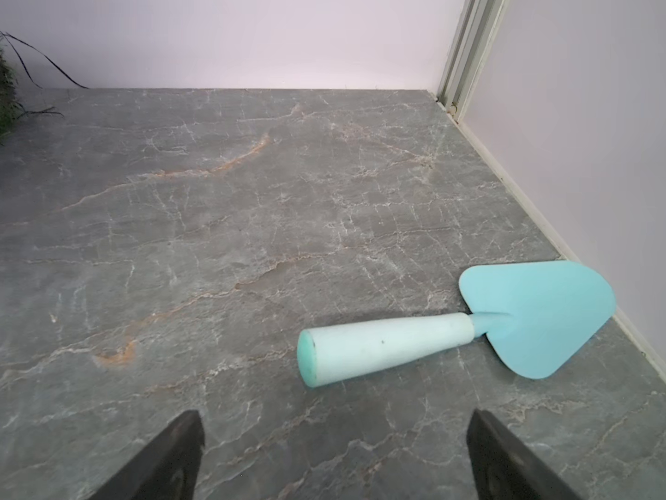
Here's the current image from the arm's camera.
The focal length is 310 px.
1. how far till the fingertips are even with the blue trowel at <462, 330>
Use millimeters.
82mm
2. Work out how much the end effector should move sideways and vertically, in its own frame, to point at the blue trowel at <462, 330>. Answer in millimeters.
right 75mm / down 30mm
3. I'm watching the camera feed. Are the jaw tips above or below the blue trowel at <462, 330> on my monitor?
below
